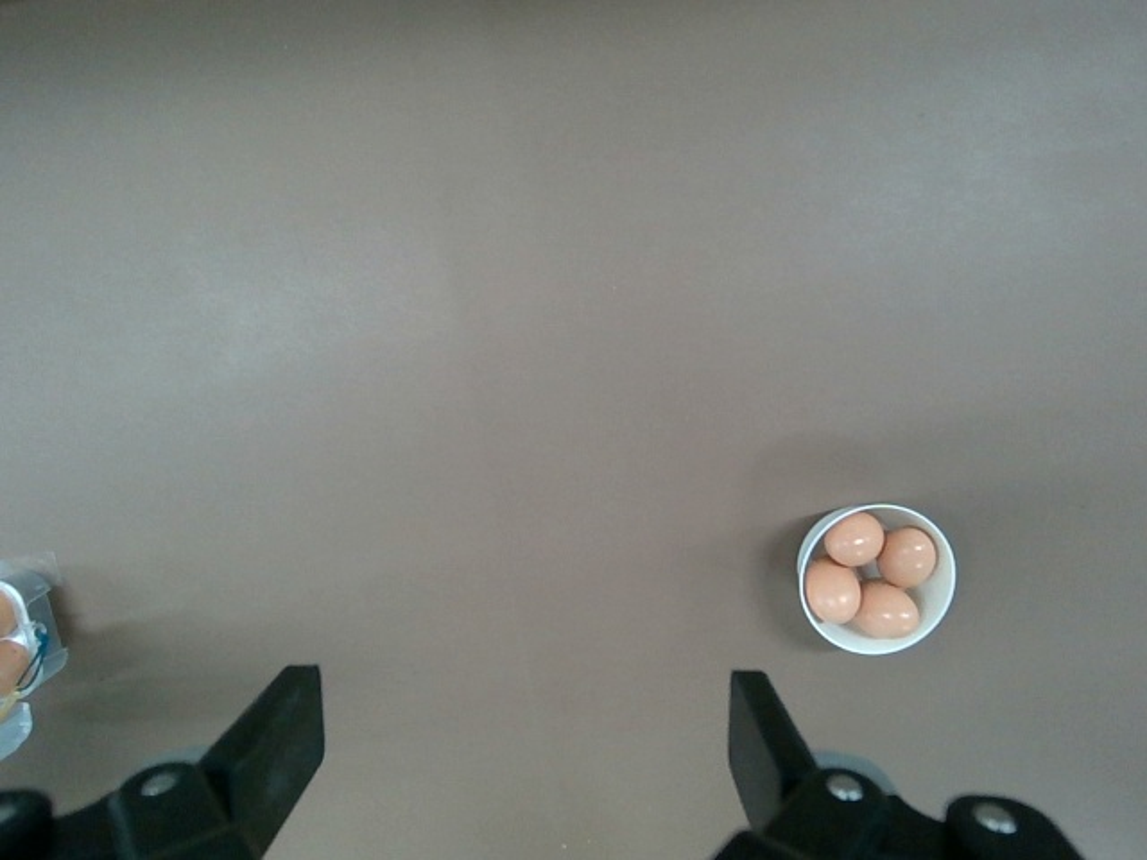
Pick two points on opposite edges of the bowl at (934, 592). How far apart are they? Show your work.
Actual size ≈ 11.5 cm
Opposite edges: (877, 504), (877, 654)
Apparent size = 654 - 504 = 150 px
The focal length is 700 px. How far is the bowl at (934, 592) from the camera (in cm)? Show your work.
Depth = focal length * actual size / apparent size = 700 * 11.5 / 150 = 53.7 cm
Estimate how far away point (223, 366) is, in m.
0.555
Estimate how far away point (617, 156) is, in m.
0.529
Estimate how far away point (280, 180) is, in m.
0.536
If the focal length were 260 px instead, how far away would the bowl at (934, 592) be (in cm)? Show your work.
Depth = focal length * actual size / apparent size = 260 * 11.5 / 150 = 19.9 cm
